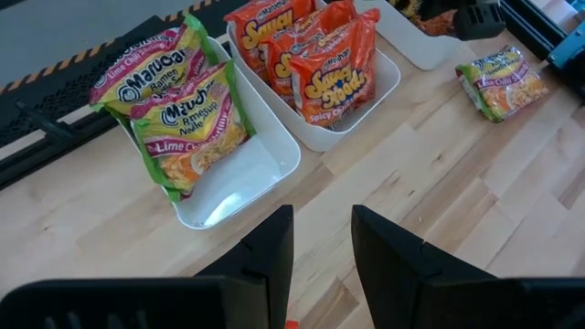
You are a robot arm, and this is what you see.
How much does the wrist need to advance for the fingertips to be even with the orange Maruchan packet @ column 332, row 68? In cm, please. 24.7 centimeters
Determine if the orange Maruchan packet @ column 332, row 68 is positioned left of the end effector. No
